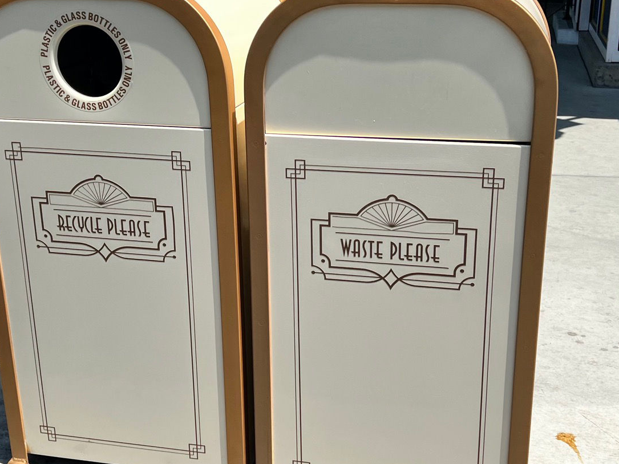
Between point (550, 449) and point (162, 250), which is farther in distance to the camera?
point (550, 449)

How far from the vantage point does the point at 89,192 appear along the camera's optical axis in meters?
2.40

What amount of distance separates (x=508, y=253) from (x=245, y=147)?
0.76 meters

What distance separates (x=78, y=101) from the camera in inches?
91.3

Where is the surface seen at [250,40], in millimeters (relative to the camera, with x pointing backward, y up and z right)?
(-2474, 548, -168)

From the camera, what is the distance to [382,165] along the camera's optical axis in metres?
2.17

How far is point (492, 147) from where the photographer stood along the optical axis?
6.90ft

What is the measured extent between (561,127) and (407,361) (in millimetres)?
5379

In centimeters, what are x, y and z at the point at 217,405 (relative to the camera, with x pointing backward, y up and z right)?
(-254, -51, -27)

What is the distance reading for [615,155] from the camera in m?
6.40

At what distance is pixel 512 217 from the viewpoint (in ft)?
7.02

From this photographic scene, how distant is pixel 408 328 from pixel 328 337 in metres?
0.23

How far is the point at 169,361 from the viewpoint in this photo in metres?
2.53

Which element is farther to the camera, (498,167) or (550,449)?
(550,449)

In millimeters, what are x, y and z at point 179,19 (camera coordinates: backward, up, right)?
(-2181, 536, -327)

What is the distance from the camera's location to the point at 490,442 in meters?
2.36

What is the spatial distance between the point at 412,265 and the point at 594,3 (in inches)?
388

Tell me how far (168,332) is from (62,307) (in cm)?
33

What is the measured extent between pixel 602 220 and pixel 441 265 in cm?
312

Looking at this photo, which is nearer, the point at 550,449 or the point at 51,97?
the point at 51,97

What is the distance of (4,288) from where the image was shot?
259cm
